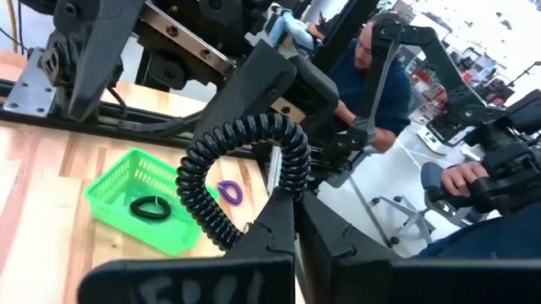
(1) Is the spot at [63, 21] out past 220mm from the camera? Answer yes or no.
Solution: No.
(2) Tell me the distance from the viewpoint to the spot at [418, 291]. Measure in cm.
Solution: 4cm.
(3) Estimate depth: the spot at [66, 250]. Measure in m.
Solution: 0.33m.
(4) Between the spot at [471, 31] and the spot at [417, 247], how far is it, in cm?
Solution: 283cm.
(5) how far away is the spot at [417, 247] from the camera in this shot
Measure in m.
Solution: 2.24m.
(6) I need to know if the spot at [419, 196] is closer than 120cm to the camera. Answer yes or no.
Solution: No.
